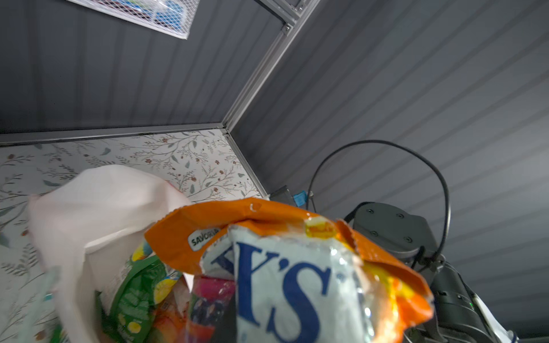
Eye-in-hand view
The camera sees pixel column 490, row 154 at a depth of 0.44 metres.
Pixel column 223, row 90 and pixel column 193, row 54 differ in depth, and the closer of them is pixel column 193, row 54.
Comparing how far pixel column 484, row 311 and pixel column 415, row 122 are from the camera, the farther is pixel column 415, row 122.
